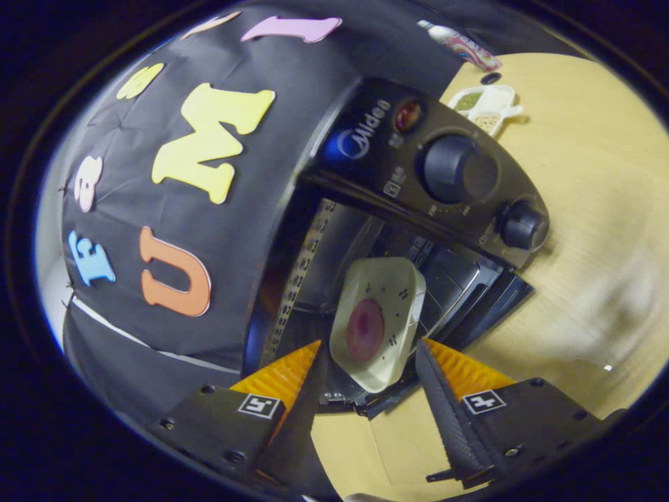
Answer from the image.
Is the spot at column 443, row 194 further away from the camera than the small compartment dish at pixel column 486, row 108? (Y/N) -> N
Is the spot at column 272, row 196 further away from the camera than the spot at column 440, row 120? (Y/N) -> Y
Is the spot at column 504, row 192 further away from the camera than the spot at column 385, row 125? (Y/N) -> Y
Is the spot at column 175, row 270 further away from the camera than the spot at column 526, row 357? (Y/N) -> Y
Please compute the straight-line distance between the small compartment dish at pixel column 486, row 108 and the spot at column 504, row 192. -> About 27.0 centimeters
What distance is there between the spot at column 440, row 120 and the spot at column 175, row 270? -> About 87.1 centimeters
